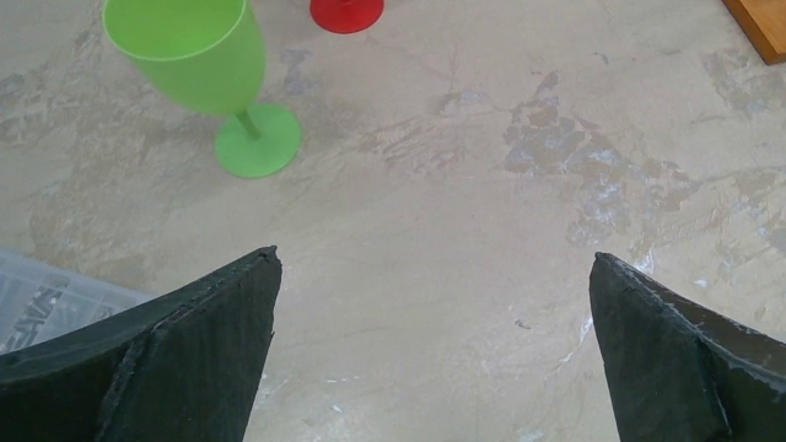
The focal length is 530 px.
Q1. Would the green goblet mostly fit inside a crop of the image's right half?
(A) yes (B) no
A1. B

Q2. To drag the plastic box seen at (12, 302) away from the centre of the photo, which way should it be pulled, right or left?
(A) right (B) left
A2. B

